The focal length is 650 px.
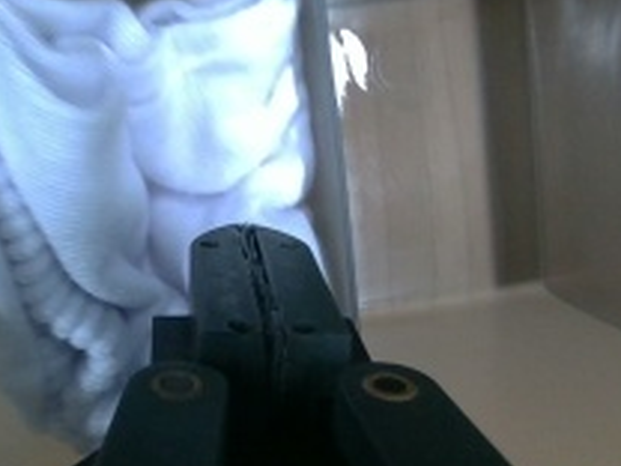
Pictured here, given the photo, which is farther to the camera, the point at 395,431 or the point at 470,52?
the point at 470,52

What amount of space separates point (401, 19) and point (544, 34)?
30 mm

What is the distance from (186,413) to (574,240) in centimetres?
12.0

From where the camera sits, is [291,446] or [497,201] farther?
[497,201]

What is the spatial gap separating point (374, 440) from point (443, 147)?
106mm

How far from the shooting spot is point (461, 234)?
0.538 ft

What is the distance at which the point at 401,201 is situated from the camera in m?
0.160

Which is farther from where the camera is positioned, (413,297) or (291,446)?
(413,297)

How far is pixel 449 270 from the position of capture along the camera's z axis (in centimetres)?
16.5

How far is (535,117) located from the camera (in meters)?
0.160

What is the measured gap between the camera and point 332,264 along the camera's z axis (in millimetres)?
154

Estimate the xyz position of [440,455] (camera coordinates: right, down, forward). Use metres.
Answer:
(0.012, 0.021, 0.063)

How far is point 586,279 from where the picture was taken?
16.3cm

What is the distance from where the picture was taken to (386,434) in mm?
66

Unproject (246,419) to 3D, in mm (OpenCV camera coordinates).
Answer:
(-8, 23, 80)

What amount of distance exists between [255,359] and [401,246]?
0.088 meters

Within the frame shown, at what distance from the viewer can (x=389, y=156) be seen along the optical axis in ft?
0.517

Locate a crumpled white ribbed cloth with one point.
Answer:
(97,195)
